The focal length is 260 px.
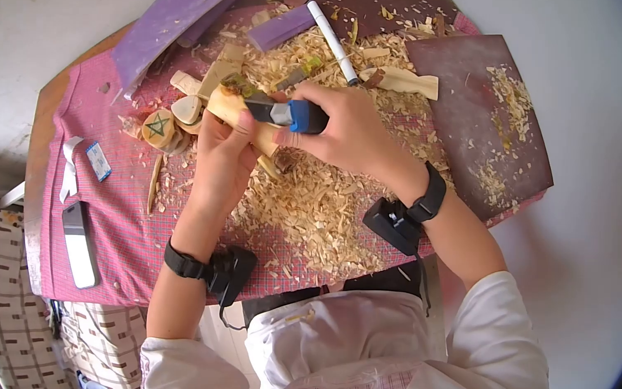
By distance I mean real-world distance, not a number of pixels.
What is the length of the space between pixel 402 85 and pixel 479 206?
0.641 feet

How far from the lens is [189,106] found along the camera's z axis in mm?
279

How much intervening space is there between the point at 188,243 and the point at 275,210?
0.362 ft

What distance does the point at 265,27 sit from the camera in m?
0.304

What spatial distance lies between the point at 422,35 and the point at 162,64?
0.423 metres

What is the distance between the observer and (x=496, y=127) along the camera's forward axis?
29.4 cm

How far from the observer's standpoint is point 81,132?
329mm

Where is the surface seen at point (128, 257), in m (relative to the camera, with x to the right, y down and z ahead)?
(-0.259, 0.096, 0.288)

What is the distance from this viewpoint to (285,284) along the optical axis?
0.948 ft

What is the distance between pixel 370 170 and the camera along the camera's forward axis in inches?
9.06

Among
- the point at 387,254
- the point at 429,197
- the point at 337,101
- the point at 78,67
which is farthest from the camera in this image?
the point at 78,67

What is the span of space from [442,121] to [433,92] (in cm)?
4.0

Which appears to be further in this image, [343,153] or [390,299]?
[390,299]

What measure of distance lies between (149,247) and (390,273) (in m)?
0.426

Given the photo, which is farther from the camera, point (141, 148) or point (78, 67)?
point (78, 67)

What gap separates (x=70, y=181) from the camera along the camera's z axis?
311 mm

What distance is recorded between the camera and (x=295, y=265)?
29.1 cm

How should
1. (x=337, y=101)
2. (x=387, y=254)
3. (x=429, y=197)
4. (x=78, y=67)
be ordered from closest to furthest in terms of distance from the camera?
1. (x=337, y=101)
2. (x=429, y=197)
3. (x=387, y=254)
4. (x=78, y=67)

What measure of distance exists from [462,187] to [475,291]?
136 mm

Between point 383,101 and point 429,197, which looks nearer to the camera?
point 429,197

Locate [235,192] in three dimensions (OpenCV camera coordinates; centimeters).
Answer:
(-7.5, -0.2, 24.6)

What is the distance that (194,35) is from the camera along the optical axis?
311mm

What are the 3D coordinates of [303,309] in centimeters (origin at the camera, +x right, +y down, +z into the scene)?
(-0.9, 21.4, 44.0)
